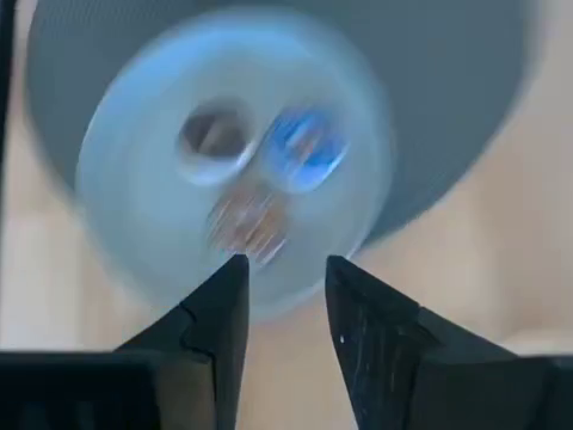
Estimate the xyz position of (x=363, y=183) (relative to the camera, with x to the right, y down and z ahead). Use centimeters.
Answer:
(4.5, -1.9, 23.4)

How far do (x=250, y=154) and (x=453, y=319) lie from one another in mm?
160

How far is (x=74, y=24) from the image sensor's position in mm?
310

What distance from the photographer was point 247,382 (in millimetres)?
236

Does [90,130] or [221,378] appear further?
[90,130]

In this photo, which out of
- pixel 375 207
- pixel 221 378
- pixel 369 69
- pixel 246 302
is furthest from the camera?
pixel 369 69

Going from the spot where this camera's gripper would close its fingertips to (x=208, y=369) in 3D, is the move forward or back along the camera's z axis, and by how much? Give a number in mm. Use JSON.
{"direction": "back", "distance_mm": 55}

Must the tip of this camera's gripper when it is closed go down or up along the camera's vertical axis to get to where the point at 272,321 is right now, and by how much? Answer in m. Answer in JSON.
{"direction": "down", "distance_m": 0.048}

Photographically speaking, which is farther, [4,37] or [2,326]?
[4,37]

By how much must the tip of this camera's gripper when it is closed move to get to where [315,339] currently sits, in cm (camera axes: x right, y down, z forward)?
(1.6, 5.7, 12.8)

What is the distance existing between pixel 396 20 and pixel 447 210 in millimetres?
138

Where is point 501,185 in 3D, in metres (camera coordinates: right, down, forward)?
(0.131, -0.018, 0.247)

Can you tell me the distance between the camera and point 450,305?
0.235 meters

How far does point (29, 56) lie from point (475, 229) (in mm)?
366

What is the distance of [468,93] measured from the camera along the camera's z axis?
0.853 feet

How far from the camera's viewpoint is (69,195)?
0.905ft

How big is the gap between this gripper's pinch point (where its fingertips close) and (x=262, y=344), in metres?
0.145

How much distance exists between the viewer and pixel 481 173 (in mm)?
250

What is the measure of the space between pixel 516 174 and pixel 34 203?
33.2cm

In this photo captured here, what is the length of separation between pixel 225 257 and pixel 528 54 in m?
0.236

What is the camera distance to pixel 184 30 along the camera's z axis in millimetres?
295

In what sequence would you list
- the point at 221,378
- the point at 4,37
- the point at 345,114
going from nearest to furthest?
the point at 221,378 < the point at 345,114 < the point at 4,37

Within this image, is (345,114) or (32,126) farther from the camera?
(32,126)

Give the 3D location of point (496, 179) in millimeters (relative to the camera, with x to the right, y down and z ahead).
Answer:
(128, -22, 248)

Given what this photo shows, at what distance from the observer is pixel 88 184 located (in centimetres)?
25.4

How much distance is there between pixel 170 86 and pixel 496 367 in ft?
0.922

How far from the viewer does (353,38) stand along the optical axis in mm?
278
